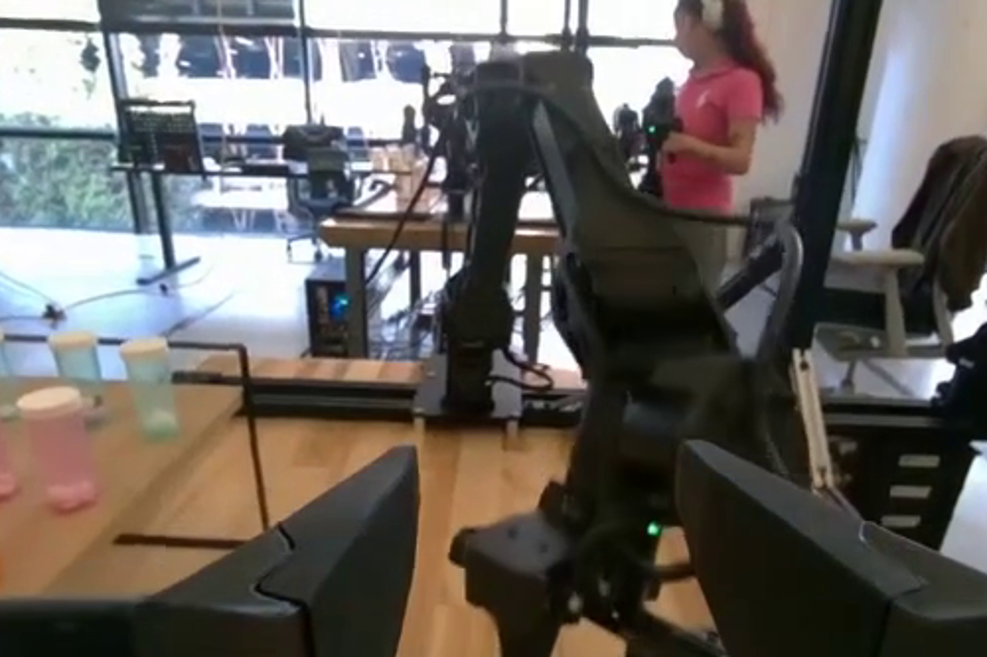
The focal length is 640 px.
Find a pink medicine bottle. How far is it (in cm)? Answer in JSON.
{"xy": [54, 413], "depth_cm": 30.8}
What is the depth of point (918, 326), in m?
2.17
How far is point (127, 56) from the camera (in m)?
3.88
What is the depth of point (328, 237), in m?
1.96
